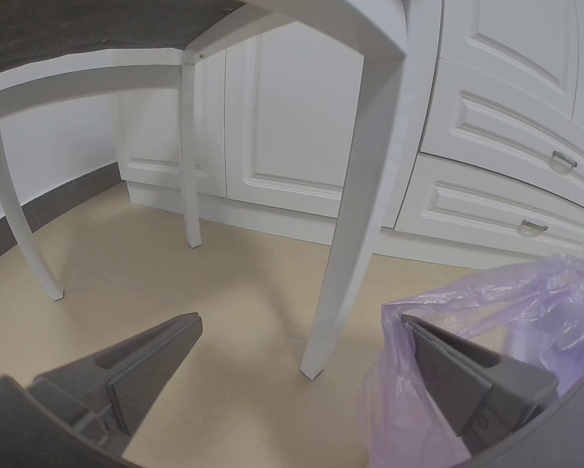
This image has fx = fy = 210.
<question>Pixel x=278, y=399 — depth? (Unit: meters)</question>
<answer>0.237 metres</answer>
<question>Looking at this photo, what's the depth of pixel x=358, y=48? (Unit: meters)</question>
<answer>0.073 metres</answer>
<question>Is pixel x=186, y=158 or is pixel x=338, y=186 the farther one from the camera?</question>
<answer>pixel x=338, y=186</answer>
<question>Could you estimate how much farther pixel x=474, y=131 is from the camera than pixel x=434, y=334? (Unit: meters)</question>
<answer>0.229 metres</answer>
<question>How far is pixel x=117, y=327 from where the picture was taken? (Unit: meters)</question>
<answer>0.278 metres</answer>
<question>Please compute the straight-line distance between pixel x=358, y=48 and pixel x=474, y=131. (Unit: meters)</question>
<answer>0.408 metres</answer>
